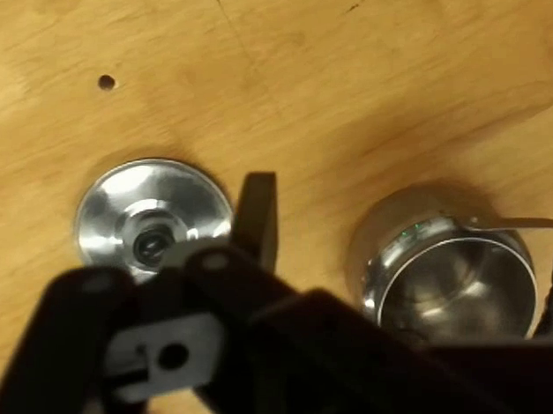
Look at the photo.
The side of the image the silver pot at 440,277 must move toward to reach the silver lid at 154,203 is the left.
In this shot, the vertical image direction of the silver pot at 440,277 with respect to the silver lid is down.
